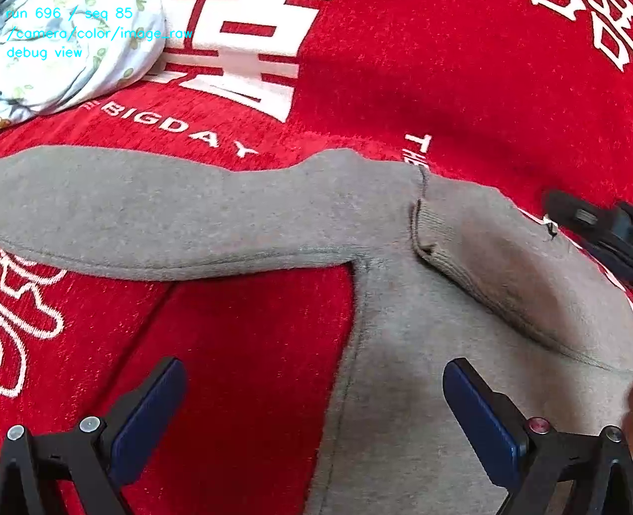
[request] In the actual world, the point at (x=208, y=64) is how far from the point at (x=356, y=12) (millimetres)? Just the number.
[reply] 226
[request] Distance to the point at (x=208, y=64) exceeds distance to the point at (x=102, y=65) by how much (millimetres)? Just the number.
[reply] 127
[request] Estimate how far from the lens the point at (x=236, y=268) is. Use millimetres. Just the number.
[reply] 165
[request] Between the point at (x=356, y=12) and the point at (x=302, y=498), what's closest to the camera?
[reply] point at (x=302, y=498)
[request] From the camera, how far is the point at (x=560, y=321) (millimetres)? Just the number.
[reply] 203
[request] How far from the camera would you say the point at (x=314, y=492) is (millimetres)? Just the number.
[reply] 104
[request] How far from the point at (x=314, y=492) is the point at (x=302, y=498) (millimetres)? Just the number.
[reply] 7
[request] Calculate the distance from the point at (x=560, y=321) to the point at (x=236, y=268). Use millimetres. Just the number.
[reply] 266
